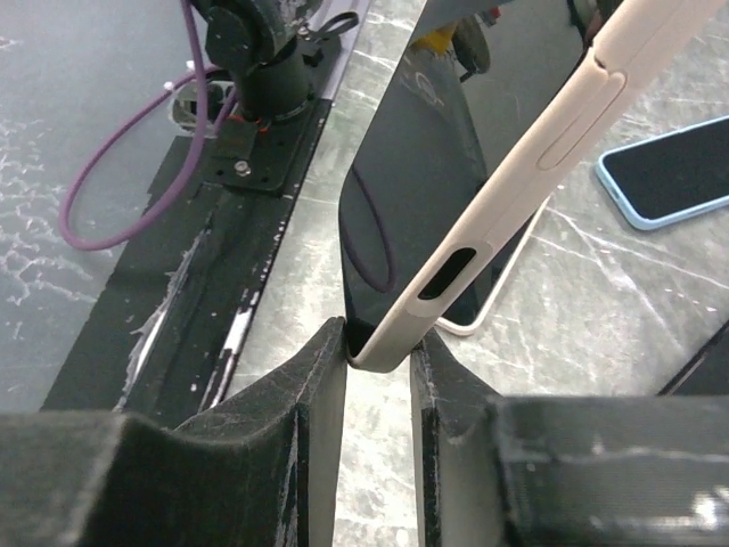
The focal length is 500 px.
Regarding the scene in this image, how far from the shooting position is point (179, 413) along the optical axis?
1.105 feet

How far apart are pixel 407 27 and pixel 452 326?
13.23 inches

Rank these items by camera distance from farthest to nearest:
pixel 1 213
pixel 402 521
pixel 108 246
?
1. pixel 1 213
2. pixel 108 246
3. pixel 402 521

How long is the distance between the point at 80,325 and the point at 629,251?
1.353ft

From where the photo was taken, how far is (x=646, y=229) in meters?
0.364

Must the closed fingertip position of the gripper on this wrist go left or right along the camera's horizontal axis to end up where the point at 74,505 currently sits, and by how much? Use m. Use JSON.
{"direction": "left", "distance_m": 0.025}

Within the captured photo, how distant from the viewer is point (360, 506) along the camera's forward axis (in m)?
0.300

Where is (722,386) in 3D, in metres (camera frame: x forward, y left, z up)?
(0.299, -0.230, -0.073)

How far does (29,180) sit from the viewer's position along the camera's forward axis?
0.449m

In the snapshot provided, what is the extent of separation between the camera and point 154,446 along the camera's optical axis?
0.042 m

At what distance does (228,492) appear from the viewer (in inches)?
2.11

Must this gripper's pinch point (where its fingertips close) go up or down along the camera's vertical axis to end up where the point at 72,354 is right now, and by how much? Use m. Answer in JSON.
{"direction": "down", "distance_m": 0.039}

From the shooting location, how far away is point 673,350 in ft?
1.061

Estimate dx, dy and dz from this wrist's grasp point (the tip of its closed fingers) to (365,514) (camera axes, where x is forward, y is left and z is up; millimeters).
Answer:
(148, 5, -127)

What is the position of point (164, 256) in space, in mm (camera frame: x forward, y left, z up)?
(394, 154, 13)

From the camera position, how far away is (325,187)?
41.9cm

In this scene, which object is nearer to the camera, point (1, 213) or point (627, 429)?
point (627, 429)

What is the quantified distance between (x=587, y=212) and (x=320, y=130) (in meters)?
0.241

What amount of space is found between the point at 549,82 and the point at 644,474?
0.066 meters

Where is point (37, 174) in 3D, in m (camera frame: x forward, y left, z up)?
(0.451, 0.286, 0.087)

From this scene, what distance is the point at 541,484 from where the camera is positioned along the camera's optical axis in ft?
0.108

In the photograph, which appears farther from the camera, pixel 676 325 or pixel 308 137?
pixel 308 137

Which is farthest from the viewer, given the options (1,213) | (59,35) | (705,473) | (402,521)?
(59,35)

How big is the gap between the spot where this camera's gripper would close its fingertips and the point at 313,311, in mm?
220

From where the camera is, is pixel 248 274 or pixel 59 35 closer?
pixel 248 274

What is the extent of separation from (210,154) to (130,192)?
0.073 meters

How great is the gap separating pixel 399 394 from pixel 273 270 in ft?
0.445
